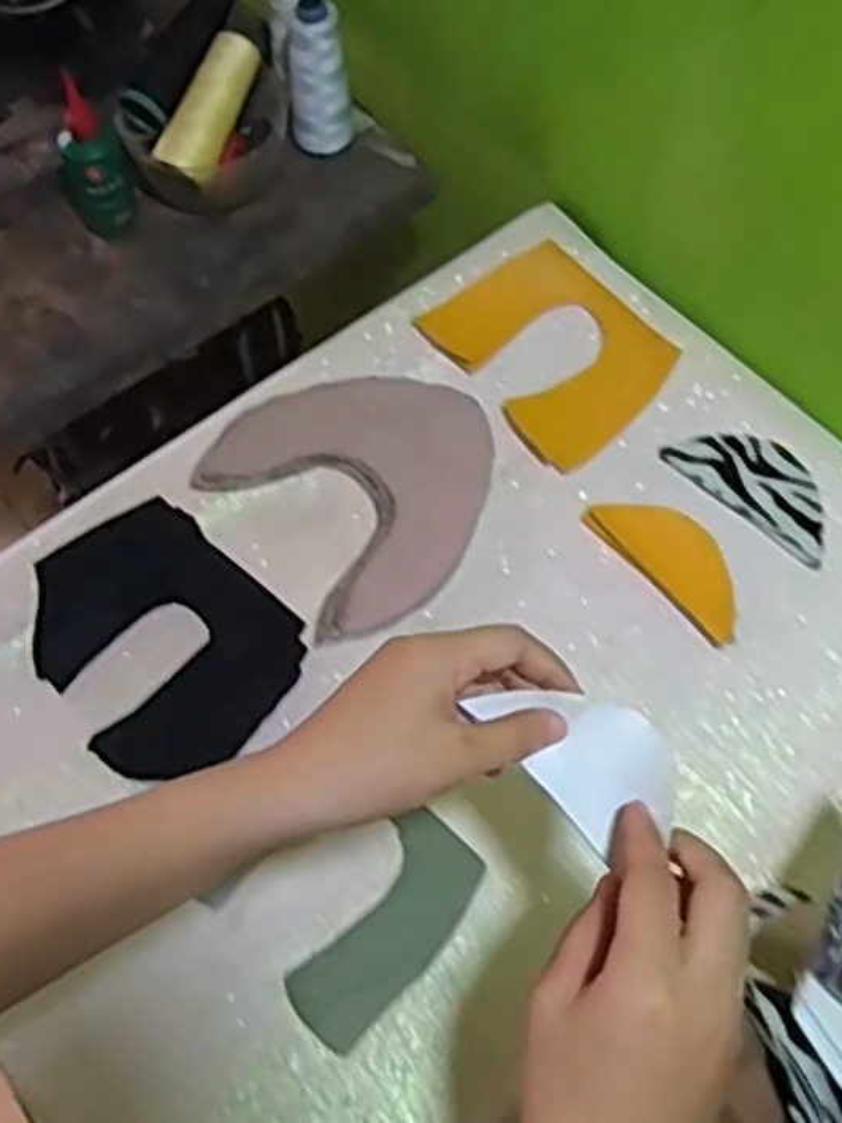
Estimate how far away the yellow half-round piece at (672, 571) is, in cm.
66.9
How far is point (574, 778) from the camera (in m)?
0.430
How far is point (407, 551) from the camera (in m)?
0.688
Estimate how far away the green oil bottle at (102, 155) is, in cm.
79.0
